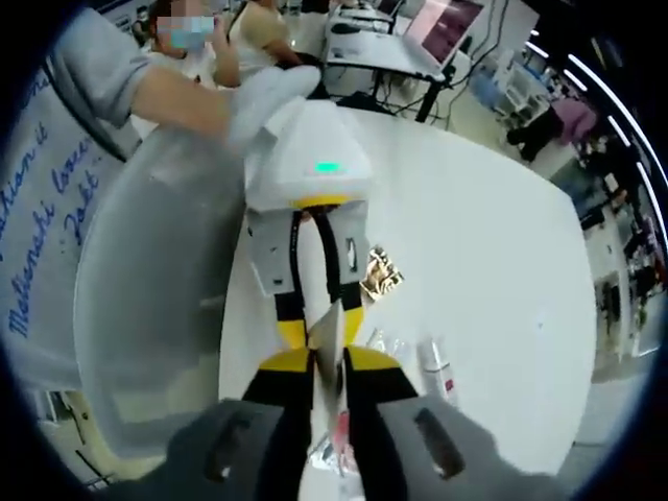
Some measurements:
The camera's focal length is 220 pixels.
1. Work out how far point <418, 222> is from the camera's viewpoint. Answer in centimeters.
33.5
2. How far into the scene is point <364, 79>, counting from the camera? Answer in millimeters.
1376
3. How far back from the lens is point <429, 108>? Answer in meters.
0.557
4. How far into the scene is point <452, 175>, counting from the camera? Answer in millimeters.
387
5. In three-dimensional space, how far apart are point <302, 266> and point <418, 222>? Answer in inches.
7.7
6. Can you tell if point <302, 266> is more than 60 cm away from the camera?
No.
